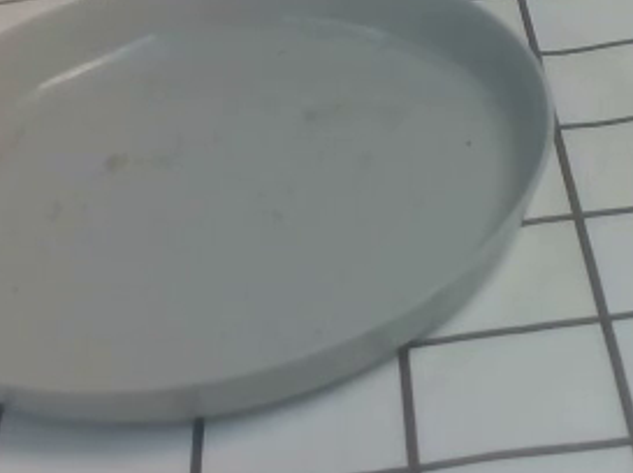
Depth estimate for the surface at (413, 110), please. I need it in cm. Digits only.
41.1
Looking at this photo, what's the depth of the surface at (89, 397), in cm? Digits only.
31.7
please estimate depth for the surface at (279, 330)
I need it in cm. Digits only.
34.5
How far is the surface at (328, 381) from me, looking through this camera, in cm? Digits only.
32.5
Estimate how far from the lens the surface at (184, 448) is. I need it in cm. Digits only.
32.2
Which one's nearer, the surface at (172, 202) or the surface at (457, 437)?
surface at (457, 437)
